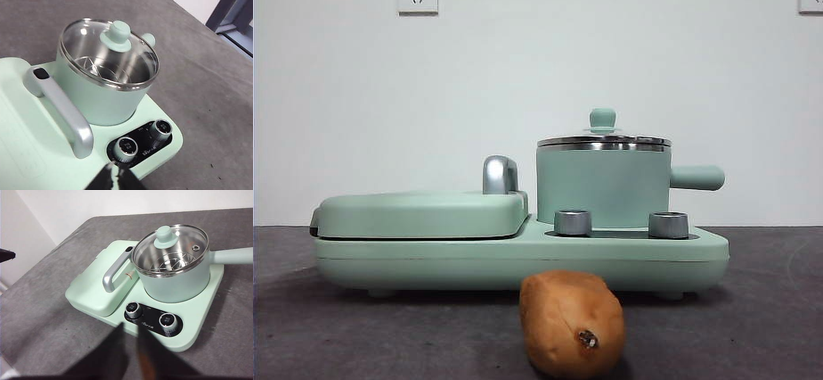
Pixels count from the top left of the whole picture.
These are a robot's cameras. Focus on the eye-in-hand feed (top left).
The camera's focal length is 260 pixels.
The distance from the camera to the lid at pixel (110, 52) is 0.412 m.
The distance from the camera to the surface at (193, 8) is 1.407 m.
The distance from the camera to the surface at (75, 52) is 0.421 m.
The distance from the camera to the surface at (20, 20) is 0.616 m.
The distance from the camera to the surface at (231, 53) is 0.901 m.
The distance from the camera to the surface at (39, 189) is 0.270 m.
